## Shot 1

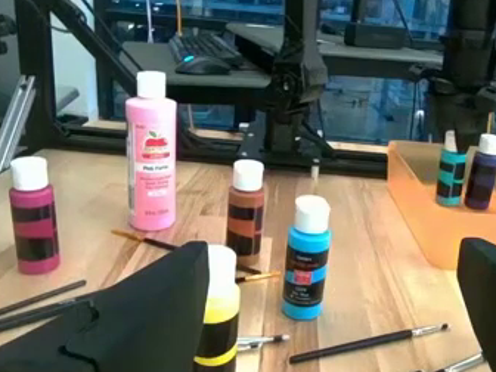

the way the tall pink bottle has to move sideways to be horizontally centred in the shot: right.
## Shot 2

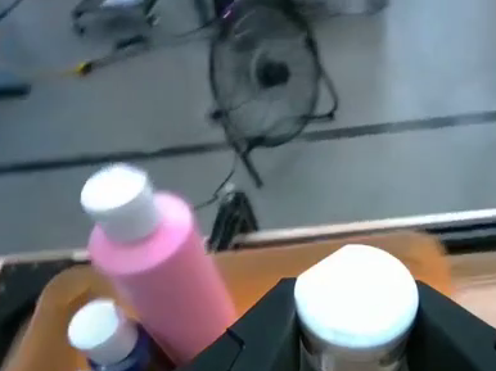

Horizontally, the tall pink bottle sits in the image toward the left.
